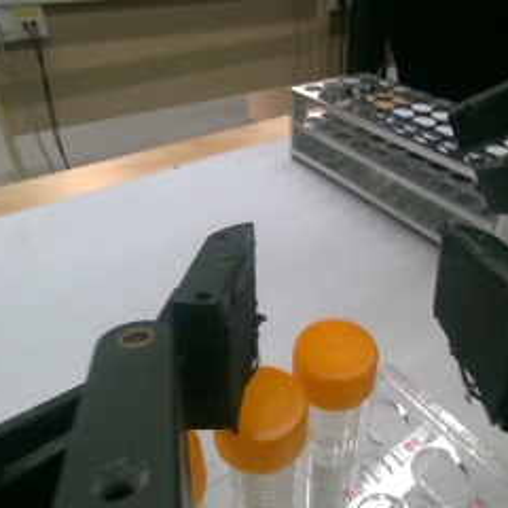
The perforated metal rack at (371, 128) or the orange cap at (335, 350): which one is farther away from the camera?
The perforated metal rack
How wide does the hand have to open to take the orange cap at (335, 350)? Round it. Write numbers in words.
Two centimetres
